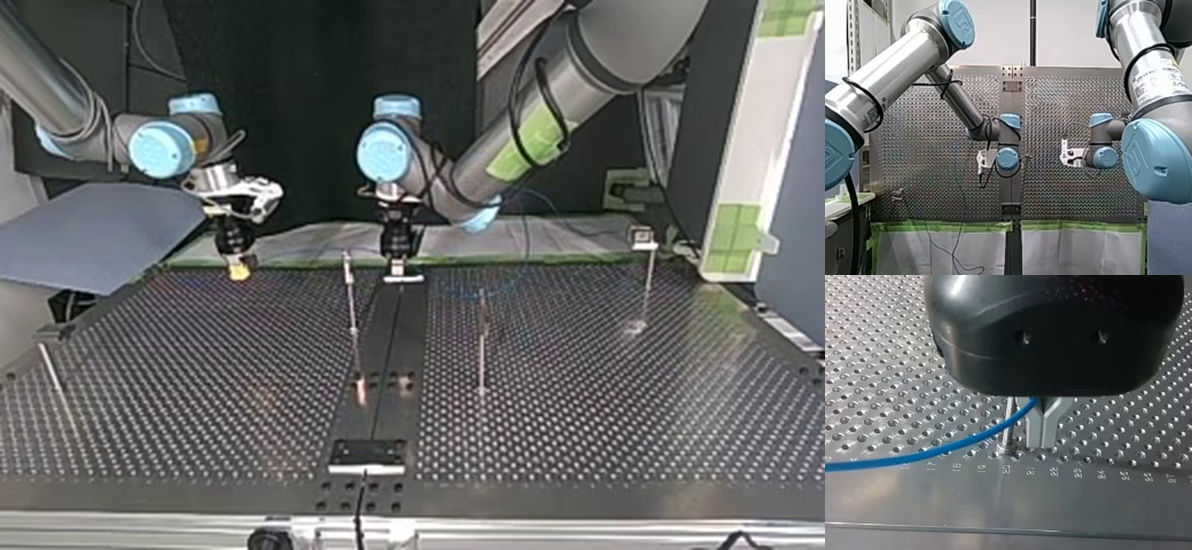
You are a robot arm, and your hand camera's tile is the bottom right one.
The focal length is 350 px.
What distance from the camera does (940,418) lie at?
1.046ft

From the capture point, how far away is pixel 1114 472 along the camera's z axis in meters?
0.29

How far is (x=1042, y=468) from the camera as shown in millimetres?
288

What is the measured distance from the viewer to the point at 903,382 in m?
0.35

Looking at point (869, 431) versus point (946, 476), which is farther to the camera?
point (869, 431)

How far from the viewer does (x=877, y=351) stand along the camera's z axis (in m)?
0.39

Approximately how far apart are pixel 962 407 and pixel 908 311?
0.644ft

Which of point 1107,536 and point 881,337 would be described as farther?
point 881,337

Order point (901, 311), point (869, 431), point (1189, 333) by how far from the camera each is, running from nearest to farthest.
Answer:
1. point (869, 431)
2. point (901, 311)
3. point (1189, 333)

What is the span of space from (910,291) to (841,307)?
0.315ft

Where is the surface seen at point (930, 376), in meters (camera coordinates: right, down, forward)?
(-0.081, -0.037, 0.363)

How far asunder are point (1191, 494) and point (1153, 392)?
133 millimetres

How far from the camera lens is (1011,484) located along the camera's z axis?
0.27 meters

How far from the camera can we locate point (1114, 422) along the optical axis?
338mm

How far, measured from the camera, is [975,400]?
34.2 cm

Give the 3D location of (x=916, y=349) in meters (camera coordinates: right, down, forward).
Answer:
(-0.104, -0.071, 0.400)

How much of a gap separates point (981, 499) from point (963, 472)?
0.094ft

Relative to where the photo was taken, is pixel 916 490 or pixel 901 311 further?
pixel 901 311

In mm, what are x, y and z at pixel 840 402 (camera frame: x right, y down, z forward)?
(-153, -9, 322)

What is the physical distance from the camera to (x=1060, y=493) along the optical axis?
270 mm

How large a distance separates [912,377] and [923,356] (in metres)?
0.04

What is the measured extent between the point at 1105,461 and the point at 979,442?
0.362 ft

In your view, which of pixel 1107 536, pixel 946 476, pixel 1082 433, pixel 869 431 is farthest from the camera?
pixel 1082 433
